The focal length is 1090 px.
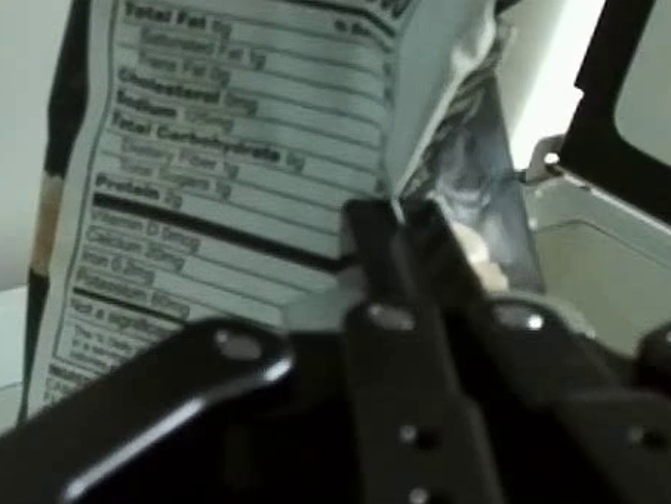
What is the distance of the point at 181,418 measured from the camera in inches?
4.27

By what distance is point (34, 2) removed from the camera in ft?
0.96

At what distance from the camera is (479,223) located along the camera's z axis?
17.4 centimetres

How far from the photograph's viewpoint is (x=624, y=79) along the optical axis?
453 millimetres

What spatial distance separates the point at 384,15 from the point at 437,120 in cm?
1.8

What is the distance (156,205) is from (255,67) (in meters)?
0.03

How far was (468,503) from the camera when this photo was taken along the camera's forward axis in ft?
0.30

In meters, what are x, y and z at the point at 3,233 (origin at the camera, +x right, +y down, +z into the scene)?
(-0.103, -0.005, 0.328)

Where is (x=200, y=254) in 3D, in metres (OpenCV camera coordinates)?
(-0.021, 0.000, 0.166)

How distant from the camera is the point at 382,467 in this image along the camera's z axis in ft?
0.31

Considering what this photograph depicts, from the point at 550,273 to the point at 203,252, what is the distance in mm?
328

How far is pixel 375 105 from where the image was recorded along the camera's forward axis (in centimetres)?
15.5

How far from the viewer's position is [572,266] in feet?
1.54

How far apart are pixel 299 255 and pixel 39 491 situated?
0.07m

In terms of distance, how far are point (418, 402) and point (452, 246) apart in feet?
0.16

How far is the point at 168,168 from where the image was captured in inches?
6.33

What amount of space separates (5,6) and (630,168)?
10.63 inches

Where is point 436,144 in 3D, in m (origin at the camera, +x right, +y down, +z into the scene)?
(0.014, -0.016, 0.160)
